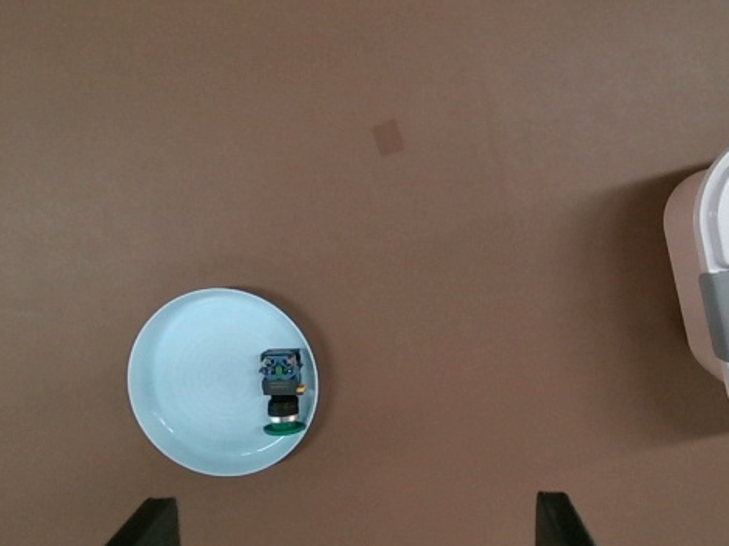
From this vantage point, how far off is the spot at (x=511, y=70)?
That's 0.55 m.
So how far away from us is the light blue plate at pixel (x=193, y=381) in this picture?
Maybe 0.60 m.
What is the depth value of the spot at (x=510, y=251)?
That's 0.56 m.
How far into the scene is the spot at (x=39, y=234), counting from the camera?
Maybe 0.61 m.
